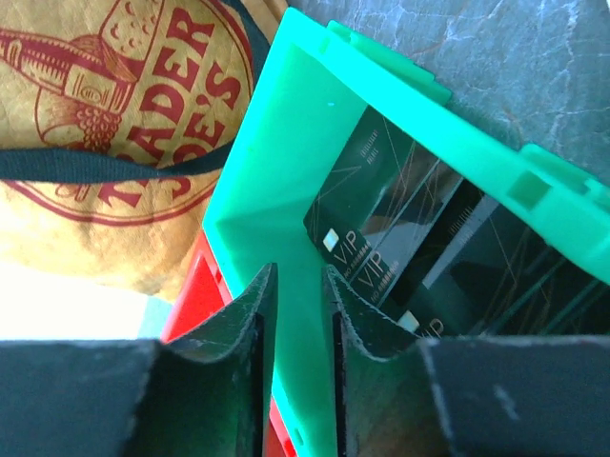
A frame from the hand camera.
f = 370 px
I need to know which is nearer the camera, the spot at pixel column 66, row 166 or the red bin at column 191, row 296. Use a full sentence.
In the comparison between the spot at pixel column 66, row 166 and the red bin at column 191, row 296, the closer to the camera is the spot at pixel column 66, row 166.
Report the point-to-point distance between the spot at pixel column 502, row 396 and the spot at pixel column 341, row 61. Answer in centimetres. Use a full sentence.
The direct distance between the spot at pixel column 502, row 396 and the spot at pixel column 341, row 61 works out to 11.9cm.
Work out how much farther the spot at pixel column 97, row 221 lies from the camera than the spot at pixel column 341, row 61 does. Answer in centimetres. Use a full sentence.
Compared with the spot at pixel column 341, row 61, the spot at pixel column 97, row 221 is farther from the lens by 11.3cm.
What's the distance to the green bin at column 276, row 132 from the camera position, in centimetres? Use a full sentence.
The green bin at column 276, row 132 is at a depth of 17.9cm.
